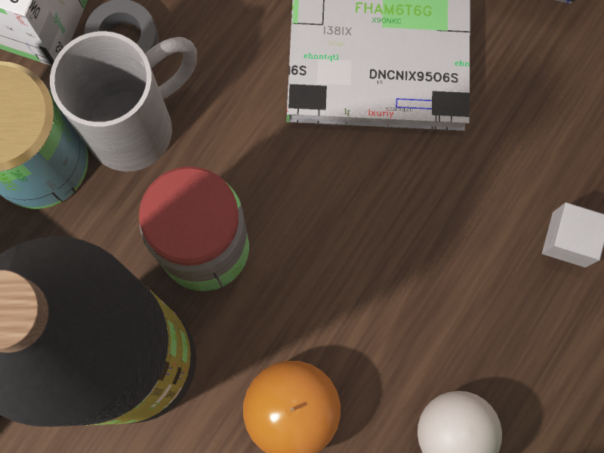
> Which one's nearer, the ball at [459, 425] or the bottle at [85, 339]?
the bottle
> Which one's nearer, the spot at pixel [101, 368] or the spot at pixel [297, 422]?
the spot at pixel [101, 368]
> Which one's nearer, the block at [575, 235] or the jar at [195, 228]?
the jar
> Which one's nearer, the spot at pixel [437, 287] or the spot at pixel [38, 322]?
the spot at pixel [38, 322]
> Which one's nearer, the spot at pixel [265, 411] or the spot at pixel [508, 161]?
the spot at pixel [265, 411]
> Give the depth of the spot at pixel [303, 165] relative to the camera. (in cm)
67.0 cm
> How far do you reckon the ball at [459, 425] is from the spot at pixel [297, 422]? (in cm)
10.6 cm
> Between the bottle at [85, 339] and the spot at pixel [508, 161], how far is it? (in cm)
40.1 cm
